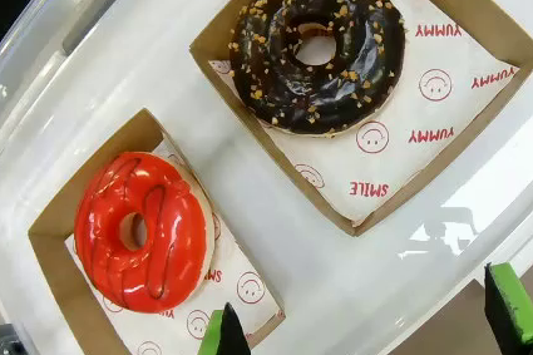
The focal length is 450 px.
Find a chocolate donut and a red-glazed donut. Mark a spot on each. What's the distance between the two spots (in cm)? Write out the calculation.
Chocolate donut: pixel (296, 95), depth ≈ 22.1 cm
Red-glazed donut: pixel (152, 277), depth ≈ 20.9 cm
Gap in the image plane ≈ 11.4 cm
Depth gap = 22.1 - 20.9 = 1.2 cm
Total distance = √(gap in the image plane² + depth gap²) = √(11.4² + 1.2²) = 11.5 cm
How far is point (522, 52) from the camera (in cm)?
22.3
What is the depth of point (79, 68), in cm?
26.6
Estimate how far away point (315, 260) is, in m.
0.232
